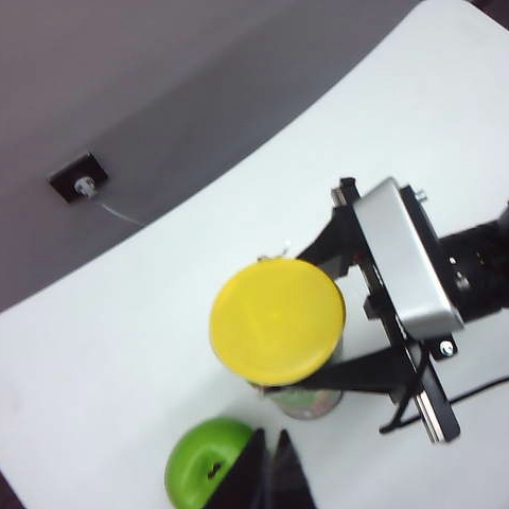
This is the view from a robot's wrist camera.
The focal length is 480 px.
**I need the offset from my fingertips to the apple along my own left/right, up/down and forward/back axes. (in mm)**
75 mm left, 229 mm down, 184 mm forward

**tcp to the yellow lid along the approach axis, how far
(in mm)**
147 mm

